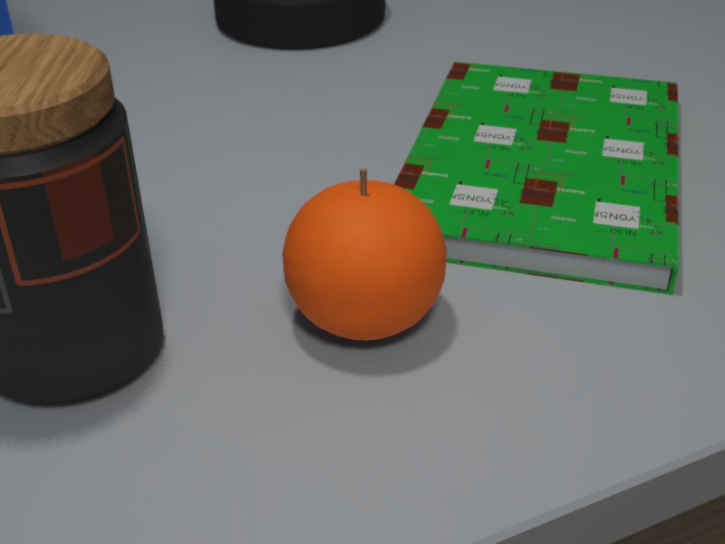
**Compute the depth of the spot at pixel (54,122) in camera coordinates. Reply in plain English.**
About 275 mm.

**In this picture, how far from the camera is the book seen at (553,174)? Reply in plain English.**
About 436 mm.

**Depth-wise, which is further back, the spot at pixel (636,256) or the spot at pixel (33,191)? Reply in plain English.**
The spot at pixel (636,256) is further away.

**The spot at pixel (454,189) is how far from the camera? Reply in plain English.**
Maybe 426 mm.

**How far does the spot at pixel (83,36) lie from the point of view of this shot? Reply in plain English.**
It's 626 mm away.

